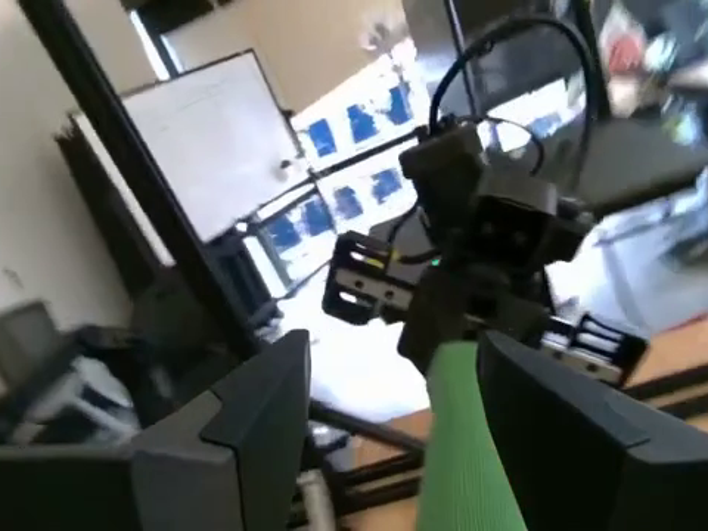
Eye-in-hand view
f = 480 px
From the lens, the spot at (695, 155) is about 89.9 centimetres away.
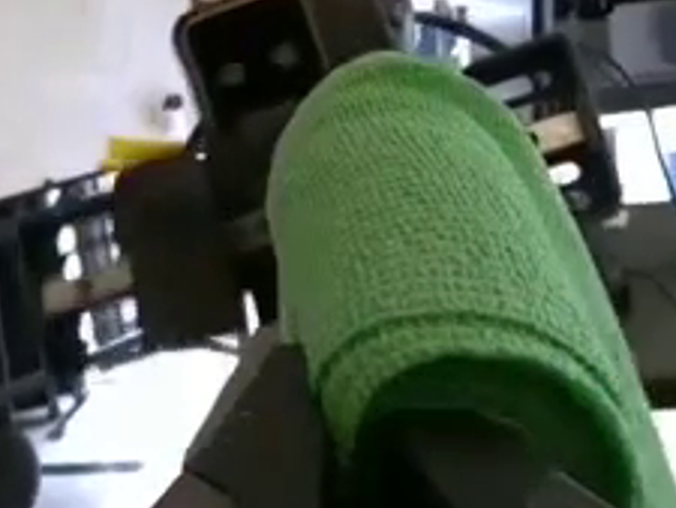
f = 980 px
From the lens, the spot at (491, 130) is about 12.3 centimetres away.
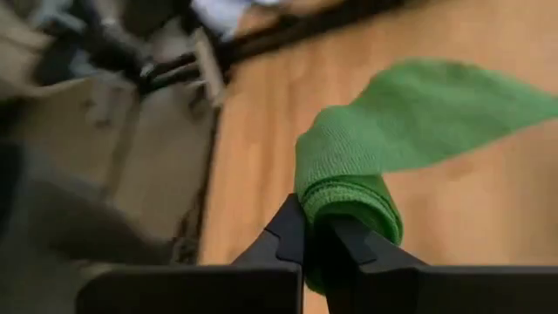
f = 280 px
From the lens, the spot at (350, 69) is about 50.8 centimetres away.
